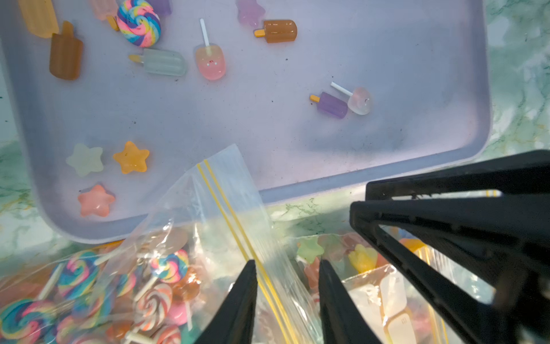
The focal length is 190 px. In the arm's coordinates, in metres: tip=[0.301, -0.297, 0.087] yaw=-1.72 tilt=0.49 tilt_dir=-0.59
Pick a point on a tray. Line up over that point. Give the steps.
Tray: at (404, 48)
Where the gripper would land: (265, 222)
Offset right in the picture ~ 0.129 m
Offset up in the picture ~ 0.147 m
Picture right, in the arm's axes = (cos(yaw), sin(yaw)) = (cos(-1.72), sin(-1.72)) = (-0.149, -0.989)
Picture up, in the arm's axes = (-sin(yaw), cos(yaw)) = (0.989, -0.149)
Move = offset right * picture right + offset up * picture up = 0.129 * (-0.149, -0.989) + 0.147 * (0.989, -0.149) = (0.126, -0.149) m
Goal = tip + move = (0.301, -0.297) + (0.126, -0.149) = (0.427, -0.446) m
Distance to move = sqrt(0.126**2 + (-0.149)**2) = 0.195 m
Lined up before the move (within 0.02 m)? 0.195 >= 0.02, so no
